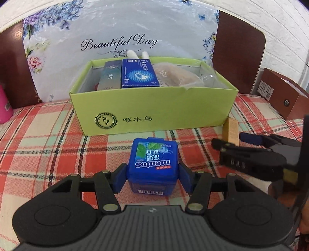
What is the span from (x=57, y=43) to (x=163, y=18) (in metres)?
0.240

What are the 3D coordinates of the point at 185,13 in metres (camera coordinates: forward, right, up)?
(0.236, 0.075, 0.265)

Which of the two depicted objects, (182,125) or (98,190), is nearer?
(98,190)

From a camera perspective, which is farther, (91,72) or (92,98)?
(91,72)

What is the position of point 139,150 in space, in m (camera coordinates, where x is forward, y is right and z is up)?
(0.147, -0.013, -0.021)

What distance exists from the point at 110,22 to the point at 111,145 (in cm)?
25.3

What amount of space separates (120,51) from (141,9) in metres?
0.111

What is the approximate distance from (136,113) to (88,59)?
0.192 m

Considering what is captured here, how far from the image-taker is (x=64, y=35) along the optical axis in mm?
218

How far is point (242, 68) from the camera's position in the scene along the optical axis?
1.164ft

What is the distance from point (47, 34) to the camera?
19.9cm

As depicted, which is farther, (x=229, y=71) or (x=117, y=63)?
(x=229, y=71)

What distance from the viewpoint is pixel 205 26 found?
0.857ft

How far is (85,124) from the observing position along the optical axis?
0.705ft

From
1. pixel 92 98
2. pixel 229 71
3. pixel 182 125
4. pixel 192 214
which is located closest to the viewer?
pixel 192 214

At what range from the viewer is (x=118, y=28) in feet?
0.796

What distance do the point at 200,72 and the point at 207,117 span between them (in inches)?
6.00

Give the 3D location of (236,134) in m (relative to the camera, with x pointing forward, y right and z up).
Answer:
(0.227, 0.152, -0.007)

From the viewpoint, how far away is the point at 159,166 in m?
0.135

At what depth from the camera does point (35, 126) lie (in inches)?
9.46

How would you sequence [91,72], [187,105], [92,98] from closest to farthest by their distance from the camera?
[92,98]
[187,105]
[91,72]

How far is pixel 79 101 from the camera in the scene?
0.596 ft

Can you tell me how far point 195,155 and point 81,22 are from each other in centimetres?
34.8
